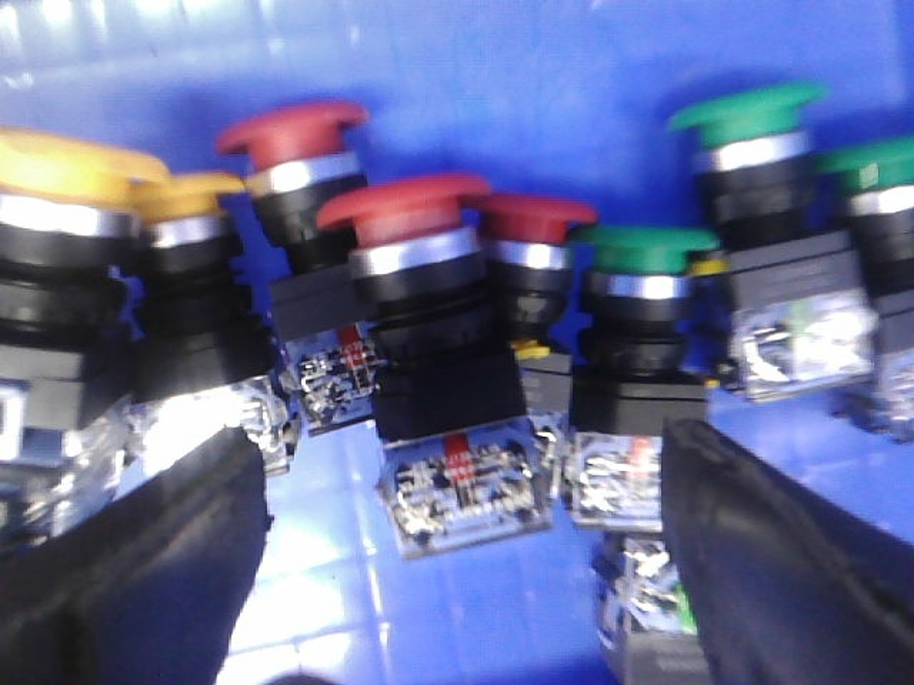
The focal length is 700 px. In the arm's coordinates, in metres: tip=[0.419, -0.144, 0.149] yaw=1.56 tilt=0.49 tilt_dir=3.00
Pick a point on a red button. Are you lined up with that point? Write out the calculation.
Red button: at (303, 132)
Spot straight below the gripper: (444, 495)
Offset right in the picture ≈ -0.032 m
Offset up in the picture ≈ 0.074 m
Picture right, in the arm's axes = (cos(yaw), sin(yaw)) = (cos(1.56), sin(1.56)) = (0.011, 1.000)
Picture up, in the arm's axes = (-sin(yaw), cos(yaw)) = (-1.000, 0.011)
Move = offset right × picture right + offset up × picture up = -0.032 × (0.011, 1.000) + 0.074 × (-1.000, 0.011) = (-0.074, -0.031) m
Goal = tip + move = (0.419, -0.144) + (-0.074, -0.031) = (0.345, -0.175) m
Length of the move = √((-0.074)² + (-0.031)²) = 0.080 m
Lined up (within 0.02 m)? 0.080 ≥ 0.02, so no
